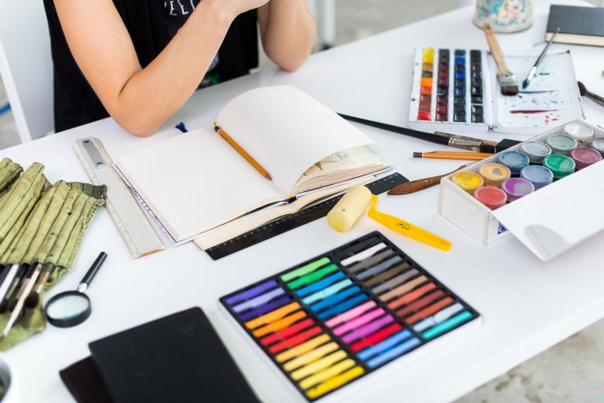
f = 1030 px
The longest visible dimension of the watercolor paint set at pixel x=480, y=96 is 0.25 m.
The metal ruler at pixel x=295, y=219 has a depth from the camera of 1.29 m.
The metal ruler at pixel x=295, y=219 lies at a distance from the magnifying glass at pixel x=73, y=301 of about 0.29 m.
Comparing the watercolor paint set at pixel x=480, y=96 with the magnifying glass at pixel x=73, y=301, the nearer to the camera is the magnifying glass.
